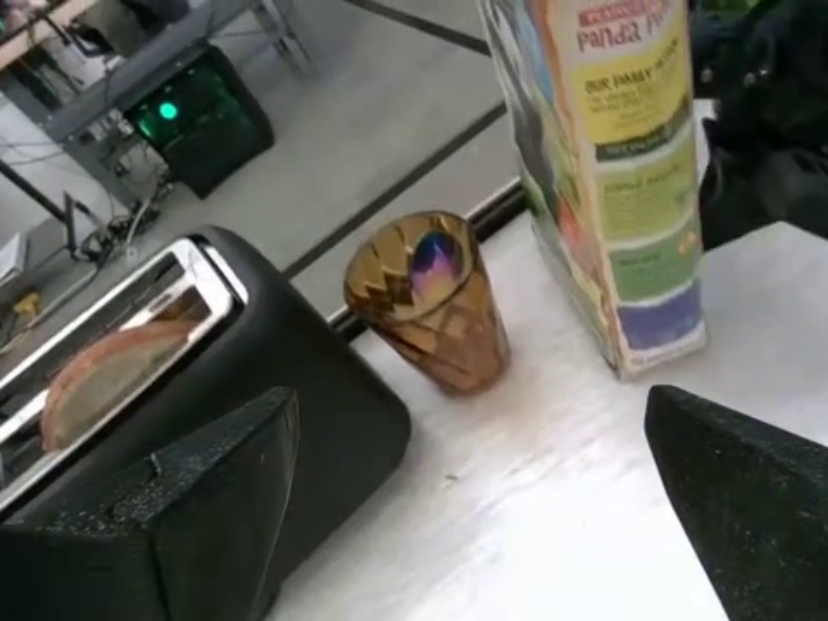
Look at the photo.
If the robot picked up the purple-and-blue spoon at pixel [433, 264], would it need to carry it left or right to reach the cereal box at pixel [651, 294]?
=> Right
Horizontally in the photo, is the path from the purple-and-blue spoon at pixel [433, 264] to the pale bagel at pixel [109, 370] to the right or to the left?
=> Left
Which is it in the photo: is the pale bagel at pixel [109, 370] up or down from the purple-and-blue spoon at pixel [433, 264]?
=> Down
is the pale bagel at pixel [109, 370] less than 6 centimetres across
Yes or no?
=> Yes
